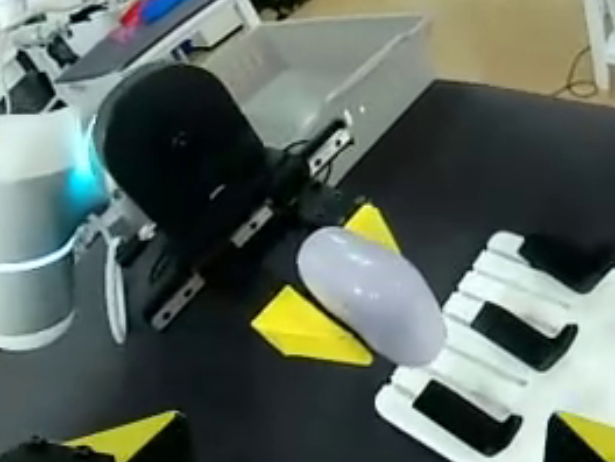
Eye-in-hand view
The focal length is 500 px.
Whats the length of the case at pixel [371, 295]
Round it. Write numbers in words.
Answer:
six centimetres
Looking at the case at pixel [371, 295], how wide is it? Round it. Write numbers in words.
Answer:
three centimetres
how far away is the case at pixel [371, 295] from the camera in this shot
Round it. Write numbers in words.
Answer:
fifteen centimetres
